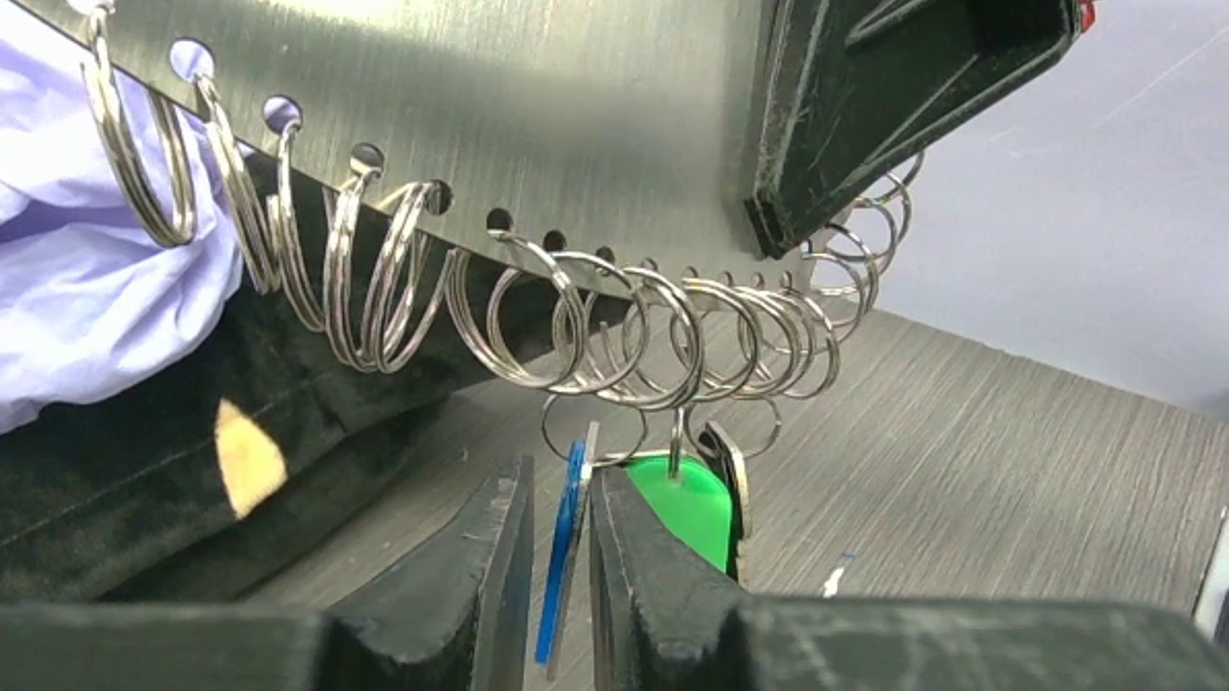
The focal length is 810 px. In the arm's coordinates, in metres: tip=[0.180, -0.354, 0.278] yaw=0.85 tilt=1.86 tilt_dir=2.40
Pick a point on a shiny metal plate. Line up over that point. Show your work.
Shiny metal plate: at (487, 71)
Spot straight below the gripper: (557, 474)
Error right in the image ≈ -0.004 m
Error up in the image ≈ -0.013 m (as if seen from straight overhead; perspective puts the point's pixel above the landing spot)
Image right, in the arm's axes = (cos(yaw), sin(yaw)) = (cos(0.85), sin(0.85)) = (0.660, 0.751)
Image up, in the arm's axes = (-sin(yaw), cos(yaw)) = (-0.751, 0.660)
Move = error right × image right + error up × image up = -0.004 × (0.660, 0.751) + (-0.013) × (-0.751, 0.660) = (0.007, -0.012) m
Goal = tip + move = (0.180, -0.354) + (0.007, -0.012) = (0.187, -0.366) m
Length of the move = √(0.007² + (-0.012)²) = 0.014 m
Lined up before the move (within 0.02 m)? 0.014 < 0.02, so yes
